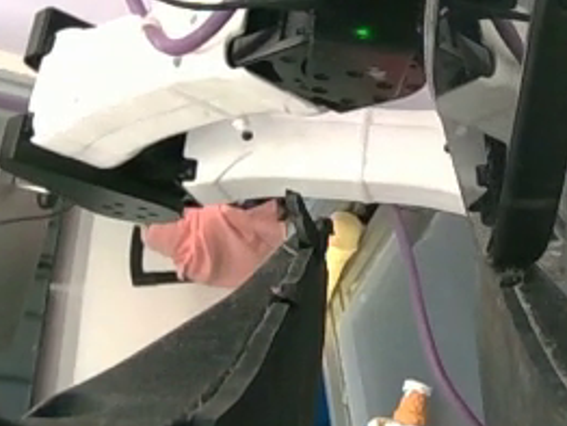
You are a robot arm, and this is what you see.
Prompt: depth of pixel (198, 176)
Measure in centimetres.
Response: 51.1cm

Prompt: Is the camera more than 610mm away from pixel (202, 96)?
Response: no

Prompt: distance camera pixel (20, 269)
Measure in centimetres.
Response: 103.8cm

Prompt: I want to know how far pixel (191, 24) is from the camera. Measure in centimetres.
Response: 38.1cm

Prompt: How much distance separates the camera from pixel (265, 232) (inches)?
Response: 57.9in

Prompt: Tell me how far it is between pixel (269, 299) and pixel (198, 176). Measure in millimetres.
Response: 404mm

